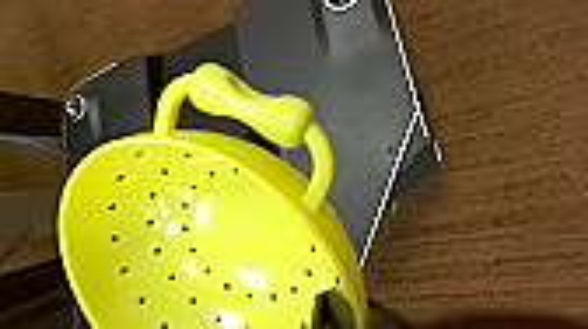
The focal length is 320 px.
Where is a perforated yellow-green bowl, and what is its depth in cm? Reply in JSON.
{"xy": [204, 246], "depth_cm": 15.1}
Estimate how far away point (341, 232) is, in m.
0.12
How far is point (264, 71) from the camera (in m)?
0.48
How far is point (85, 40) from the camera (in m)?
1.00
